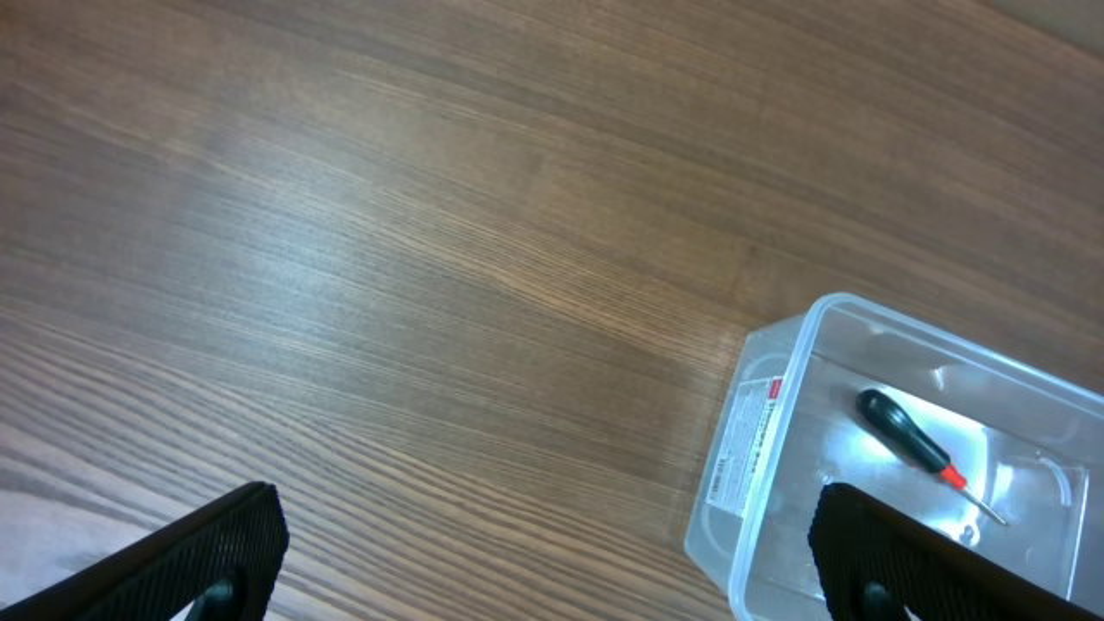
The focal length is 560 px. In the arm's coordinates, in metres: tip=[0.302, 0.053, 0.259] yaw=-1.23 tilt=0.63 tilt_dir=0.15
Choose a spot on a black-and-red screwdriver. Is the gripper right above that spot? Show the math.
Black-and-red screwdriver: pixel (880, 407)
Where the gripper would land: (494, 430)
Offset right in the image ≈ 0.264 m
Offset up in the image ≈ 0.016 m
Image right, in the arm's axes = (cos(yaw), sin(yaw)) = (cos(-1.23), sin(-1.23)) = (0.334, -0.942)
Image up, in the arm's axes = (-sin(yaw), cos(yaw)) = (0.942, 0.334)
Move = offset right × image right + offset up × image up = 0.264 × (0.334, -0.942) + 0.016 × (0.942, 0.334) = (0.103, -0.243) m
Target = tip + move = (0.302, 0.053) + (0.103, -0.243) = (0.405, -0.190) m
Distance to move = √(0.103² + (-0.243)²) = 0.264 m
Lined up (within 0.02 m)? 0.264 ≥ 0.02, so no
